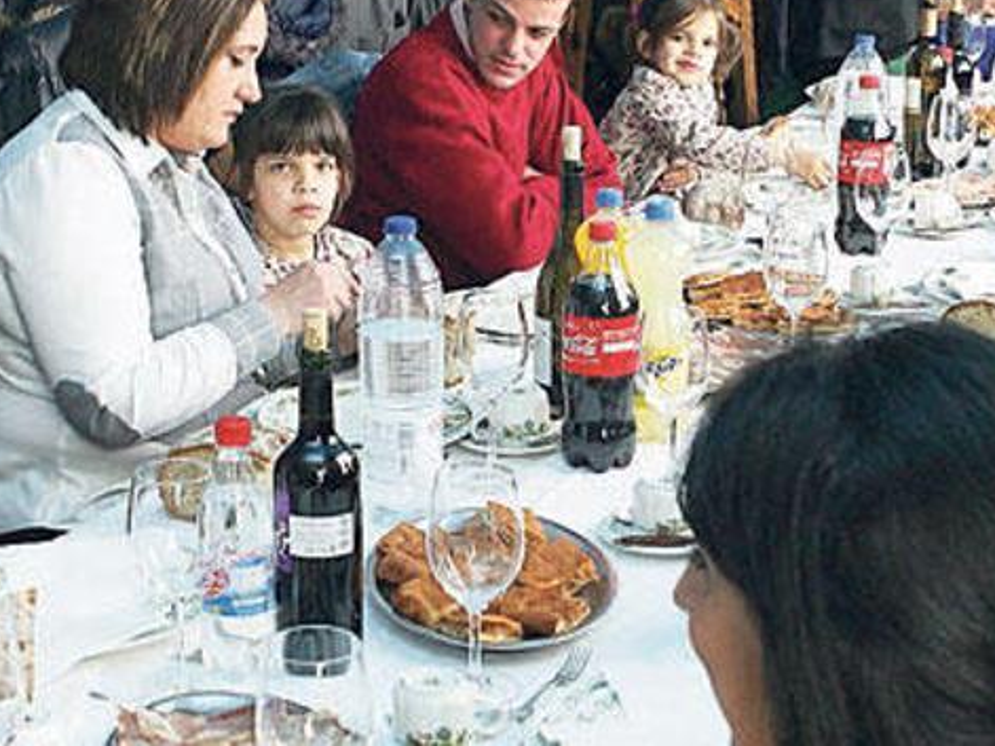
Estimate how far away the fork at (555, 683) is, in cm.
161.8
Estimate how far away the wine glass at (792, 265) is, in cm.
246.5
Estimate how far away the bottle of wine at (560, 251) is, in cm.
227.0
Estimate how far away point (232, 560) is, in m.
1.641
